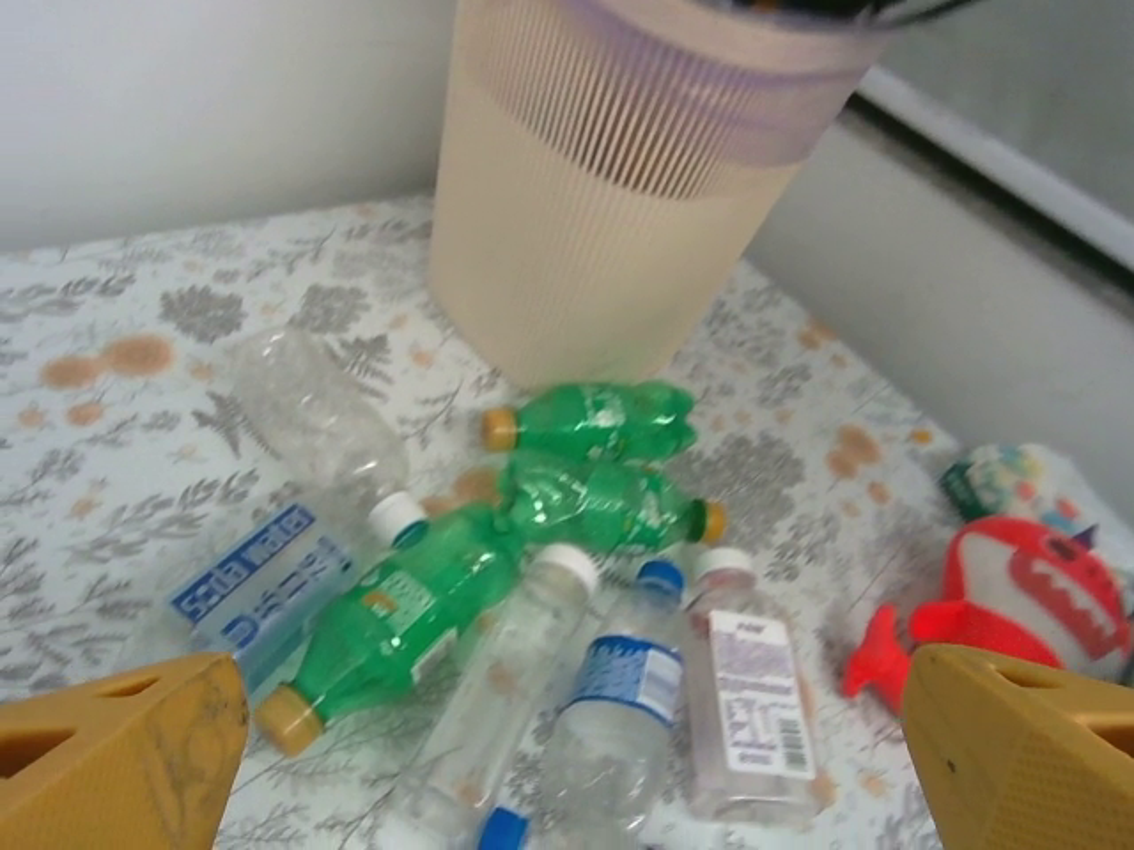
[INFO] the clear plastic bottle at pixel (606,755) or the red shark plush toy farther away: The red shark plush toy.
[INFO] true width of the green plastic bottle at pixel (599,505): 0.06 m.
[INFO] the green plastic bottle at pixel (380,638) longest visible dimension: 0.17 m.
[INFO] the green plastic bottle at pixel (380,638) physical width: 0.05 m.
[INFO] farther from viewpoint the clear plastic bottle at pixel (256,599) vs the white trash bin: The white trash bin.
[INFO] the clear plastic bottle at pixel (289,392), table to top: 0.04 m.
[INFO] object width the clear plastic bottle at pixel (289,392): 0.06 m.
